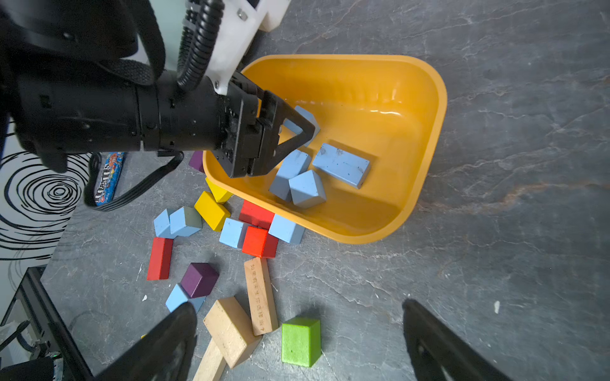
Input: Under 0.3 m from my fingertips to the blue building block at (335,162)?
Output: yes
Input: Under 0.3 m from my fingertips to the green cube?
Output: yes
Input: Under 0.6 m from my fingertips to the yellow block at (214,213)?
Output: yes
Input: Under 0.4 m from my fingertips to the yellow tub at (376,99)?
Output: yes
